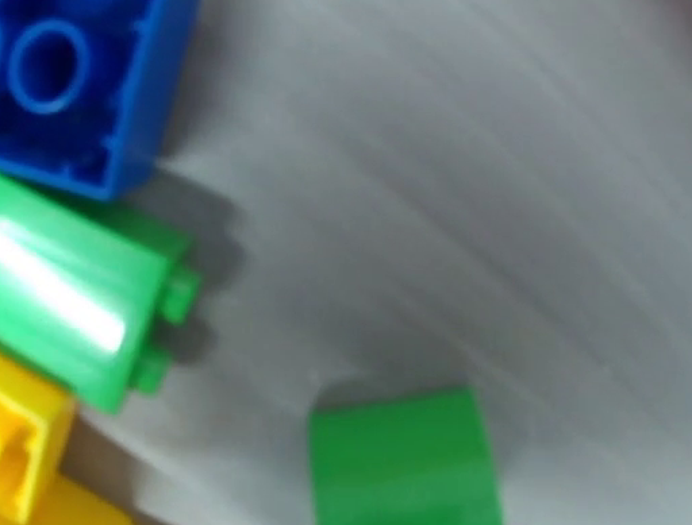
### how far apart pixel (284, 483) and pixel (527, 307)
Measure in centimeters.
6.1 centimeters

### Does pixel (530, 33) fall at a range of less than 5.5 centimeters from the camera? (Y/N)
N

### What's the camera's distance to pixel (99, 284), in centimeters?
8.3 centimeters

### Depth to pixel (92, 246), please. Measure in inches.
3.2 inches

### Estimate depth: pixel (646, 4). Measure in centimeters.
8.5 centimeters

